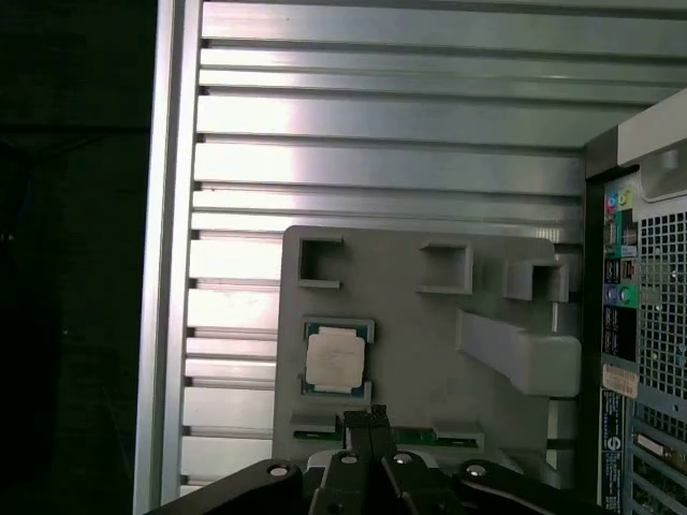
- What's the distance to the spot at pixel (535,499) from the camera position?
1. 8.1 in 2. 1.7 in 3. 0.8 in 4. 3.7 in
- 4
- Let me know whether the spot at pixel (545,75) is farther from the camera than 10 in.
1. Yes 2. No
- 1
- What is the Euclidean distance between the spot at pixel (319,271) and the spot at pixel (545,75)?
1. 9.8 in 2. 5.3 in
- 1
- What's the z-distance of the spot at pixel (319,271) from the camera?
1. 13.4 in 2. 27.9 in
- 1
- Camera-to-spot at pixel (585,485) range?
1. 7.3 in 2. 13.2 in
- 2
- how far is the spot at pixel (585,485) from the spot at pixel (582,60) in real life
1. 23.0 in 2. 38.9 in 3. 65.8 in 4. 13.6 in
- 4
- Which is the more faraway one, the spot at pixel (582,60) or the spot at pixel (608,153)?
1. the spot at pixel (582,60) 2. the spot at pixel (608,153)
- 1
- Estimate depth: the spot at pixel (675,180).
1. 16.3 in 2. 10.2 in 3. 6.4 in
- 2
